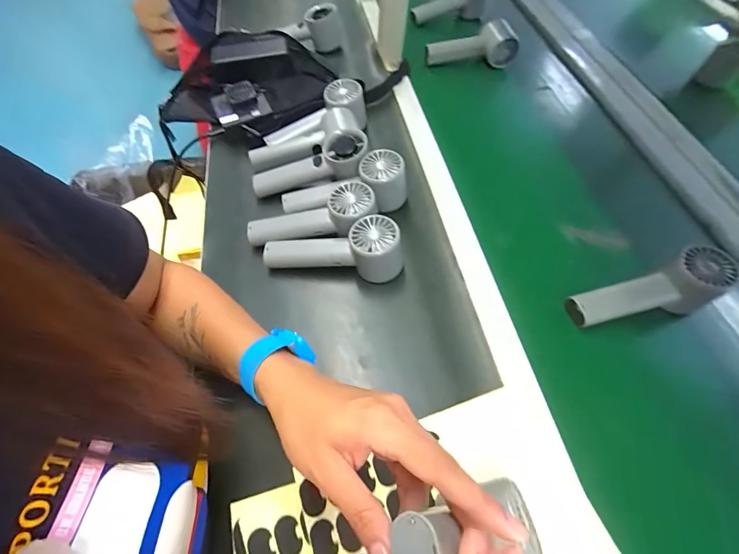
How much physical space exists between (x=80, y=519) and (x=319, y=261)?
0.957 ft

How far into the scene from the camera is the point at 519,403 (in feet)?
1.133

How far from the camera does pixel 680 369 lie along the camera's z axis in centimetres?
38.9

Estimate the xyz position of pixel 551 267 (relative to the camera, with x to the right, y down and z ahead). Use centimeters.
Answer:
(21.6, -1.2, 43.9)

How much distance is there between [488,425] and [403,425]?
177 mm

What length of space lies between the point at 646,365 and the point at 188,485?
0.446 metres

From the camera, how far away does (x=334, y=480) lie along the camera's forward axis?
0.635ft

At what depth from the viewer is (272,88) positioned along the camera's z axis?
59.2 centimetres

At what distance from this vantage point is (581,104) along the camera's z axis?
0.633 m

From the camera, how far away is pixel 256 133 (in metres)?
0.518

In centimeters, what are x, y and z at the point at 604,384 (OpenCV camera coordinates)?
(25.8, 11.9, 40.9)

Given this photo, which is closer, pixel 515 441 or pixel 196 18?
pixel 515 441

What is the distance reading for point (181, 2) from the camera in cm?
105.8

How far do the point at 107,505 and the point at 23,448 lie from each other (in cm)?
5.3

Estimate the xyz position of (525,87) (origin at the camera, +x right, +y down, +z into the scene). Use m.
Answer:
(0.279, -0.341, 0.656)

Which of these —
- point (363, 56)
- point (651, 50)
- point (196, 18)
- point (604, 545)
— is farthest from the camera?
point (651, 50)

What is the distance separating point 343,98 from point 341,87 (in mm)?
26

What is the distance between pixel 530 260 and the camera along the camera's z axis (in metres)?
0.444

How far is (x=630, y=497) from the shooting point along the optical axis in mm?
382

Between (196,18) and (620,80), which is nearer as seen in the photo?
(620,80)

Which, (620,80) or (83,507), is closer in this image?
(83,507)

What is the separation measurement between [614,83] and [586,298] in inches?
17.63

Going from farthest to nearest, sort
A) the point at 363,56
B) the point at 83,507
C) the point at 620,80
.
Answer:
the point at 363,56, the point at 620,80, the point at 83,507
